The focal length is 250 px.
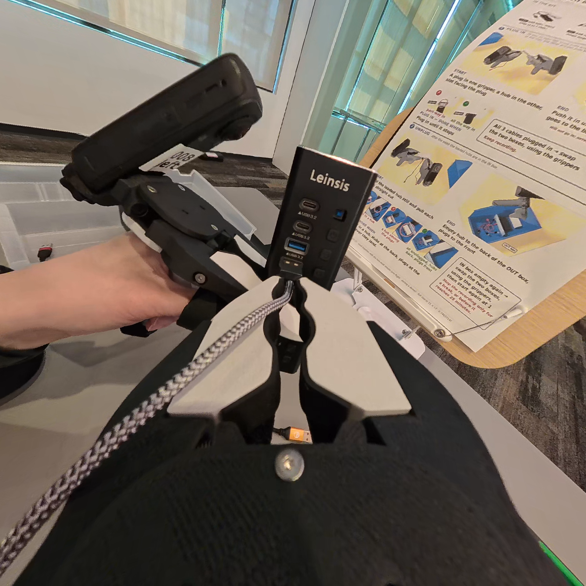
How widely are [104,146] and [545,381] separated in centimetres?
280.3

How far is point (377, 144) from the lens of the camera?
1.265 feet

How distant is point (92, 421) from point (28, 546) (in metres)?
0.088

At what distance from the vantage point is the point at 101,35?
1783 mm

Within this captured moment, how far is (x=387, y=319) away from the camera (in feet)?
1.731

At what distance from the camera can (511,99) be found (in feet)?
0.979

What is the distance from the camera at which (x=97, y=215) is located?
423 millimetres

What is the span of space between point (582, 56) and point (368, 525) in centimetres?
50.5

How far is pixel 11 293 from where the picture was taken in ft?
0.474

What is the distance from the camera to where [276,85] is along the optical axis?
9.224ft

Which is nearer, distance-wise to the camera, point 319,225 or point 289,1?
point 319,225

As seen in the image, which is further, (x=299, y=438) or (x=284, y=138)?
(x=284, y=138)

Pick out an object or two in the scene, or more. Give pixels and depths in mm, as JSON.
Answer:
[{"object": "orange usb plug", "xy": [296, 434], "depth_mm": 299}, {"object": "wooden board", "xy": [524, 341], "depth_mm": 289}, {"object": "hub", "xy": [320, 218], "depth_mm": 149}]

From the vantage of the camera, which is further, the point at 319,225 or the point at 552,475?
the point at 552,475

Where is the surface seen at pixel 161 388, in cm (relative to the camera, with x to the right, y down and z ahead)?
(-3.7, 2.7, 6.9)

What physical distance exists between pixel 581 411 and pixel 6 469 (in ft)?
9.469

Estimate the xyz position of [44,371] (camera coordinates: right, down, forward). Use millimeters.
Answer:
(-267, 84, 265)

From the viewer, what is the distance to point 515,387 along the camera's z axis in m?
1.705
